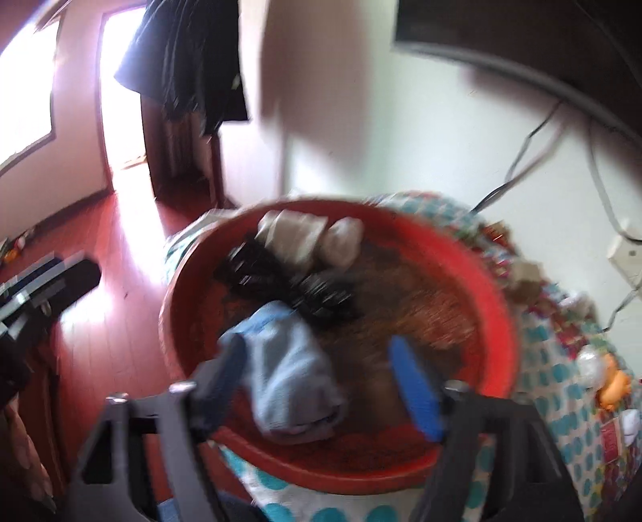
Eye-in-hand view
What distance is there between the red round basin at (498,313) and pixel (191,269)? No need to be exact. Approximately 308 mm.
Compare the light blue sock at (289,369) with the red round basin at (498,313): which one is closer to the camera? The light blue sock is the nearer one.
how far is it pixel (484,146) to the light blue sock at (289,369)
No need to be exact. approx 491 mm
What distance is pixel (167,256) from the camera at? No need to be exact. Its depth is about 484 mm.
